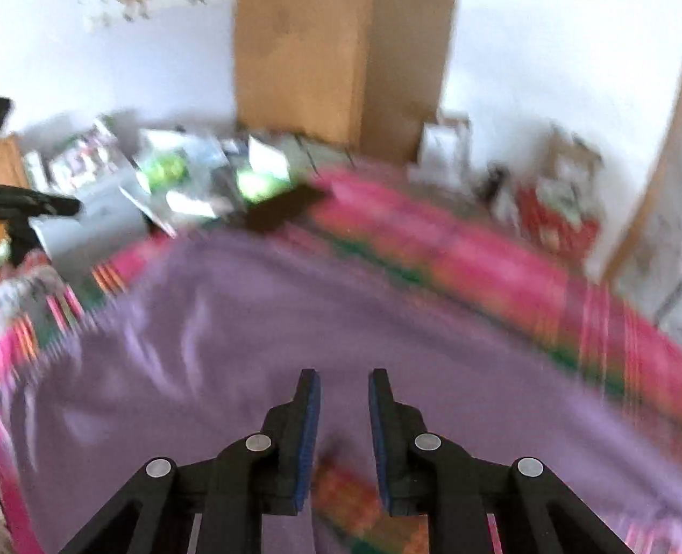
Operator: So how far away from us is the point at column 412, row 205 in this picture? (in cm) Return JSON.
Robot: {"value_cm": 52.0}
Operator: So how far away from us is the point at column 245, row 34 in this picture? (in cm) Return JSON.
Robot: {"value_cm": 121.0}
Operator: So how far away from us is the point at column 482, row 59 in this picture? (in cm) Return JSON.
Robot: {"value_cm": 110.8}
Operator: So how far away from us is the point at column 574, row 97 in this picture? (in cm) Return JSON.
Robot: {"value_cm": 90.3}
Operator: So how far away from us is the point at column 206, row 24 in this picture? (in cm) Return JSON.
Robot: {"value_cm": 116.6}
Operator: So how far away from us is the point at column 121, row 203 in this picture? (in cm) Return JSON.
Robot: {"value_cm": 92.9}
